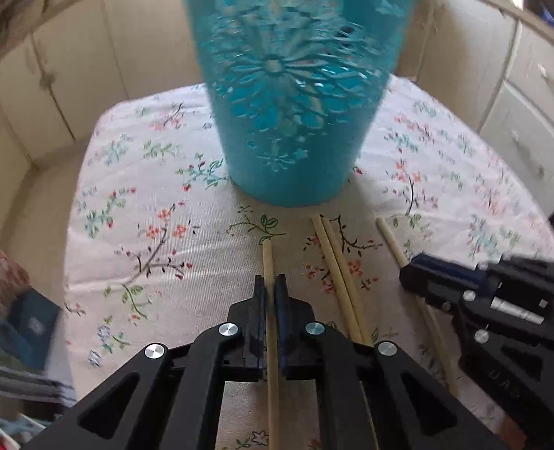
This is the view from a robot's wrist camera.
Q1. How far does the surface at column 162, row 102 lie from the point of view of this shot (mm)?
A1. Its depth is about 241 mm.

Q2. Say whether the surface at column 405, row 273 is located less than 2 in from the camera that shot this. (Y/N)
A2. N

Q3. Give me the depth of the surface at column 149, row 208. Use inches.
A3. Roughly 6.1 in.

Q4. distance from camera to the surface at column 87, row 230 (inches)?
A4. I'd estimate 5.5 in.

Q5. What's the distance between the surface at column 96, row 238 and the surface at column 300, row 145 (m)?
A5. That's roughly 0.154 m.

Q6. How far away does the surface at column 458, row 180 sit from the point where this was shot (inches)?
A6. Roughly 7.4 in from the viewpoint.

